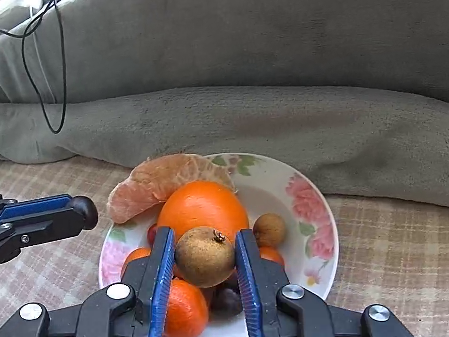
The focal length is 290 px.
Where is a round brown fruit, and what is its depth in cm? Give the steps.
Position in the image: (205, 257)
Edges: (202, 226), (208, 288)
Size in pixels = √((208 − 202)² + (288 − 226)²) = 62 px
Real size ≈ 2.6 cm
Distance = focal length × real size / size in pixels = 290 × 2.6 / 62 = 12.2 cm
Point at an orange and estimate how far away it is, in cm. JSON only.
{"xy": [202, 212], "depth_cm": 17.9}
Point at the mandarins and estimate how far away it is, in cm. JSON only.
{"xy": [183, 311], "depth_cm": 15.1}
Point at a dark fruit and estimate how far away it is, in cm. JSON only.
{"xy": [228, 299], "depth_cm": 17.8}
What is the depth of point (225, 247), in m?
0.116
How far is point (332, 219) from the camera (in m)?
0.182
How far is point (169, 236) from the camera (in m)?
0.115
